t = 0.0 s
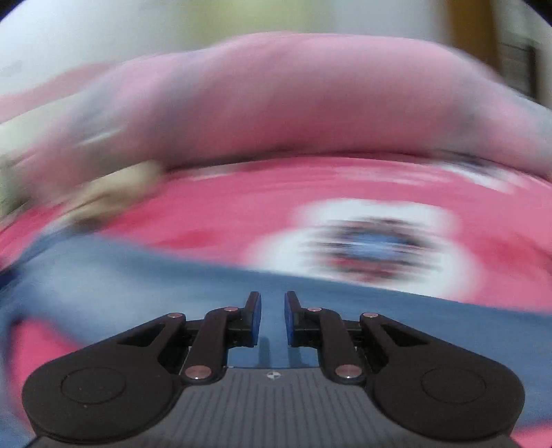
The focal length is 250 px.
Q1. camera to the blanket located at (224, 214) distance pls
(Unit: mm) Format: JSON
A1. {"answer_mm": 405}

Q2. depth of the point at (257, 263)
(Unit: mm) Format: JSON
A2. {"answer_mm": 300}

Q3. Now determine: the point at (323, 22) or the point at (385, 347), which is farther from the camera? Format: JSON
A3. {"answer": "point at (323, 22)"}

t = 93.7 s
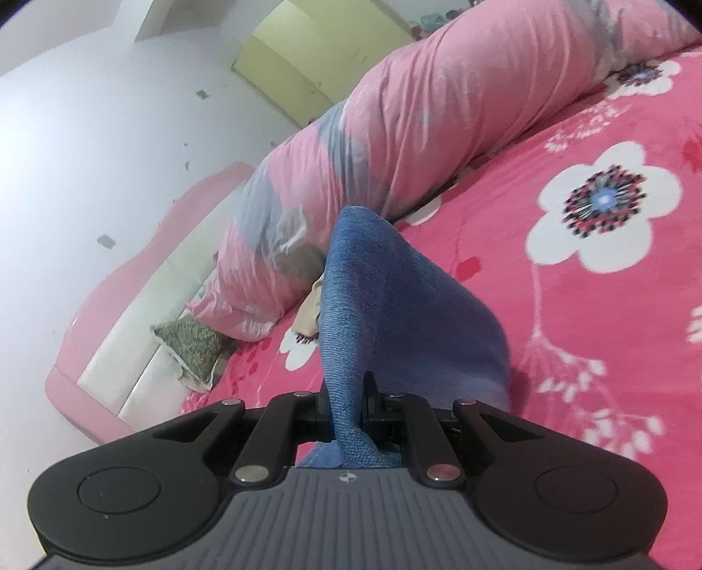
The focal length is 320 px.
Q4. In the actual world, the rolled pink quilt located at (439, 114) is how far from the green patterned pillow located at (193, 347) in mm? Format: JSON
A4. {"answer_mm": 922}

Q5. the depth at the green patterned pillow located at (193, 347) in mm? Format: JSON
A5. {"answer_mm": 948}

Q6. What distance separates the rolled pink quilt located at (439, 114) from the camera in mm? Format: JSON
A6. {"answer_mm": 496}

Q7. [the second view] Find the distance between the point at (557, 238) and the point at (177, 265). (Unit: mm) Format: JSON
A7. {"answer_mm": 1285}

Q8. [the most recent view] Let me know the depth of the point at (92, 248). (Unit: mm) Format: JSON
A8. {"answer_mm": 1020}

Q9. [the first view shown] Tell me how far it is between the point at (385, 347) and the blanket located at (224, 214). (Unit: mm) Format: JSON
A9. {"answer_mm": 364}

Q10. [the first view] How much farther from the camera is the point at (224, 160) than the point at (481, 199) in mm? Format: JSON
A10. {"answer_mm": 210}

